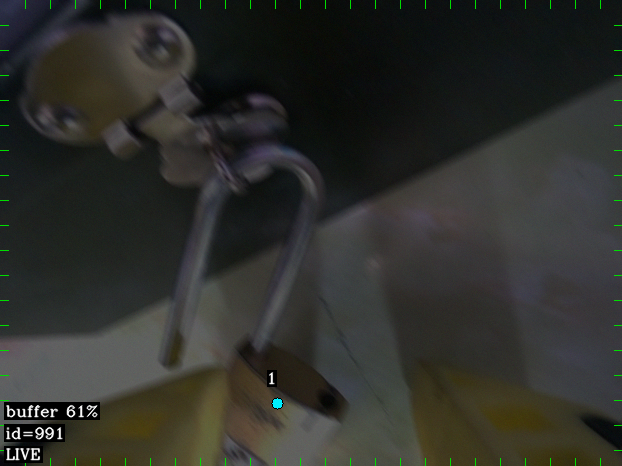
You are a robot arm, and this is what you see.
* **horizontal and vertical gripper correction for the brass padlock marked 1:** left 1.0 centimeters and down 0.2 centimeters
